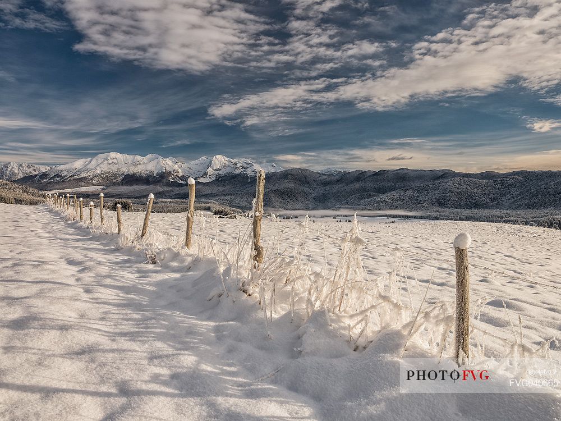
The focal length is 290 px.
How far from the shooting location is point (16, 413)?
5.31 ft

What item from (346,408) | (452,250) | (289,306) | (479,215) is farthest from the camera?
(479,215)

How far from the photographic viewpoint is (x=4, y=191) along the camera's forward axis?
125ft

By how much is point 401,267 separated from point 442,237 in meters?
12.3

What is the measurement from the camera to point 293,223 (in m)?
13.2

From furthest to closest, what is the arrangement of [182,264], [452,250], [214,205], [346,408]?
[214,205]
[452,250]
[182,264]
[346,408]

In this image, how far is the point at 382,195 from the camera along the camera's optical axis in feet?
224

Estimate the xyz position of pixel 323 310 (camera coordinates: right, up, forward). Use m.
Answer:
(0.41, -0.95, 2.76)

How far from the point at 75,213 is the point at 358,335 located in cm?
1650

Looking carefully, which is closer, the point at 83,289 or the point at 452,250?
the point at 83,289

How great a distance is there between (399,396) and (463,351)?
67 centimetres

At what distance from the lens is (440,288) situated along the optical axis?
4688 mm

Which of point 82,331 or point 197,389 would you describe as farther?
point 82,331

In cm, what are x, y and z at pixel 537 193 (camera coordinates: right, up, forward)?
(4322, 288, 4897)

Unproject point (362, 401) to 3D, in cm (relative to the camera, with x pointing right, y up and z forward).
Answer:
(51, -117, 179)

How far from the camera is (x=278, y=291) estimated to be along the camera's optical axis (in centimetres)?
344

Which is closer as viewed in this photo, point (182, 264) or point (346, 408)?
point (346, 408)

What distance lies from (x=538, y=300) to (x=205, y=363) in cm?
504

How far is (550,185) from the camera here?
48469mm

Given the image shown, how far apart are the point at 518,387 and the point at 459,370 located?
307 millimetres

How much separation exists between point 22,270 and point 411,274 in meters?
6.36

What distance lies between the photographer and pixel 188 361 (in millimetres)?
2227

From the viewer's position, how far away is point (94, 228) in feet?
30.2
